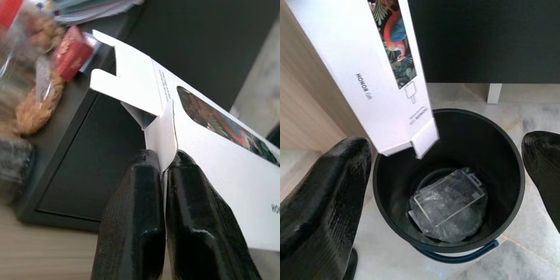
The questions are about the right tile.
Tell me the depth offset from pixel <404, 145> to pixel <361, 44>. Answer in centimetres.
-14.6

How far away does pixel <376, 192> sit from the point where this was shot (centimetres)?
43.5

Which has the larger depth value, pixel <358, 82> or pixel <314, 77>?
pixel <314, 77>

